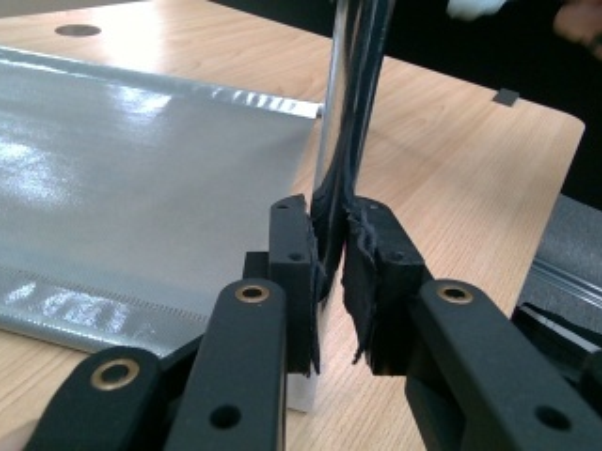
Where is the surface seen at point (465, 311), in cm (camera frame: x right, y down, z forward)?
(2.8, 1.4, 7.0)

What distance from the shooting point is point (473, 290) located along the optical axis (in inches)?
2.98

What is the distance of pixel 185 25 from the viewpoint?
1.723ft

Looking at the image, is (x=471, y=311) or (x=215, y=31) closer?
(x=471, y=311)

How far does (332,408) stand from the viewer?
156 millimetres

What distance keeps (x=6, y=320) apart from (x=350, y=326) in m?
0.147

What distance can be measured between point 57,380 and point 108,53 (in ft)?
1.229

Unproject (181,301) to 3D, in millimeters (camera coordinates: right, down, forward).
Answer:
(-55, 35, 185)

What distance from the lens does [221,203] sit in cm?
24.5

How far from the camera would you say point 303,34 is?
56.1cm

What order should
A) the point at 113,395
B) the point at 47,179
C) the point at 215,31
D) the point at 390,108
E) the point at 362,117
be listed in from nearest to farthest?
the point at 113,395 < the point at 362,117 < the point at 47,179 < the point at 390,108 < the point at 215,31

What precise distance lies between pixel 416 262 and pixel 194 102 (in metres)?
0.314

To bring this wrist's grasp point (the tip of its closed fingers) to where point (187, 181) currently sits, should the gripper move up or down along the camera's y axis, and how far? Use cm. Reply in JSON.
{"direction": "up", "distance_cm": 3.6}

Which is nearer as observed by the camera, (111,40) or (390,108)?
(390,108)

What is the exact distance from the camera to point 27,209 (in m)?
0.218

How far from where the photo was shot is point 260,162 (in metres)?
0.287

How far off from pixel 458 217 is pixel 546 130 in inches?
8.19

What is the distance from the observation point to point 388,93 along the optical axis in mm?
425

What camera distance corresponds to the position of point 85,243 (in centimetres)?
20.5

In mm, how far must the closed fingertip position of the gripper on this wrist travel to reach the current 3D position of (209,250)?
113

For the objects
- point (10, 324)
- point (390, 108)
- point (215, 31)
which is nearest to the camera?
point (10, 324)

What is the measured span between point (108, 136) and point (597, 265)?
4.960ft

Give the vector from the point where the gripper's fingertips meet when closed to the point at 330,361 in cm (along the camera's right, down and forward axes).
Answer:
(0.7, 5.0, 5.7)

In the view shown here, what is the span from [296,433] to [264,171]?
17.3 cm

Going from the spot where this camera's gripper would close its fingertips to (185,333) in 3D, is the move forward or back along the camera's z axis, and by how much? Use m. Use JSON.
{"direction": "forward", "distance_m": 0.059}

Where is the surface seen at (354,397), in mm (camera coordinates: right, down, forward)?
(21, 67, 161)

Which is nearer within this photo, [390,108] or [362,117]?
[362,117]
